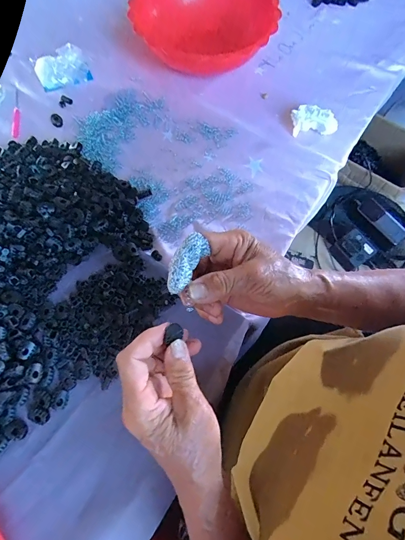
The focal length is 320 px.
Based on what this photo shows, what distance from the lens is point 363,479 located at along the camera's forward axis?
18.6cm

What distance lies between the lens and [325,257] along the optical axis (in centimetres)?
80.2

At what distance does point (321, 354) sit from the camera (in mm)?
306

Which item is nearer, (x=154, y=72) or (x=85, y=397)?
(x=85, y=397)

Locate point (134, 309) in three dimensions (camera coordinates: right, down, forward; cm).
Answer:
(-8.4, 5.0, 39.1)

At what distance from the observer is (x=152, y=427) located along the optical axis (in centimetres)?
21.4

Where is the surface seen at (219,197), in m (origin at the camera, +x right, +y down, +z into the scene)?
(0.026, -0.108, 0.470)

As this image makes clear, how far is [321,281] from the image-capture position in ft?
0.913

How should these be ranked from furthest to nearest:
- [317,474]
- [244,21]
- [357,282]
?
[244,21], [357,282], [317,474]

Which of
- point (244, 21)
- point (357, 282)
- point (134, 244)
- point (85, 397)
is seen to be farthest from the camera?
point (244, 21)

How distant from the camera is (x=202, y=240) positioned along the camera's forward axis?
0.841 ft

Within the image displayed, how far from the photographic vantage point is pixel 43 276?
40.3cm

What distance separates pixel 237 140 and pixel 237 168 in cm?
5.7

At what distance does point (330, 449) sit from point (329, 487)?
0.081 feet

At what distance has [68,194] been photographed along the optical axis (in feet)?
1.382

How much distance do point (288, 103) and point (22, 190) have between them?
0.447m

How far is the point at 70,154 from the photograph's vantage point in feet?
1.531

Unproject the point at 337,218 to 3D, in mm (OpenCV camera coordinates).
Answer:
(350, -133, 815)

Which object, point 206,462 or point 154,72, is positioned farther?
point 154,72

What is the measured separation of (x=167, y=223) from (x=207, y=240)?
0.667 ft

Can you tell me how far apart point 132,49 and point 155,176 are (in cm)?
29.3

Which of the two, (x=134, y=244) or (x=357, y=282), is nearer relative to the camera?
(x=357, y=282)

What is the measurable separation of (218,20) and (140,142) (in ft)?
0.902
